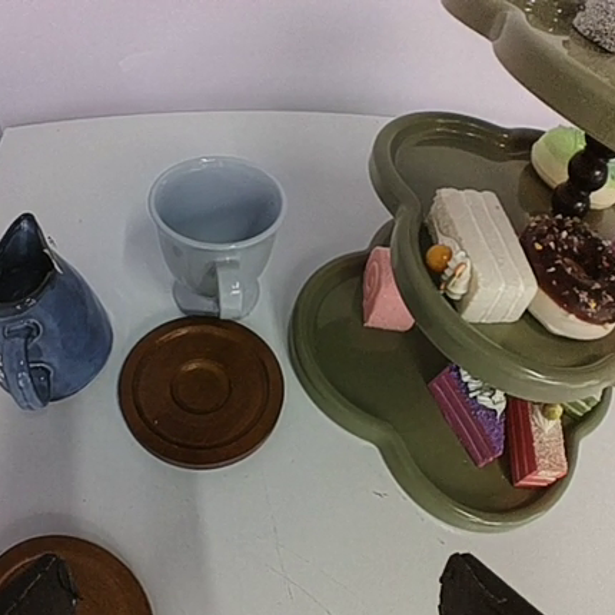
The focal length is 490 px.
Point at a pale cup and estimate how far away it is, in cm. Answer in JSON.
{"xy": [218, 229], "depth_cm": 34.8}
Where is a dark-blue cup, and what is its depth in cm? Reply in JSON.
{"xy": [39, 315], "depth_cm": 26.2}
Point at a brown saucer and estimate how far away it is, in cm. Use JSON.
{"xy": [113, 611], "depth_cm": 23.7}
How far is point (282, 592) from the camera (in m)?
0.260
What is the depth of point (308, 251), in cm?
40.5
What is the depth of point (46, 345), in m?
0.274
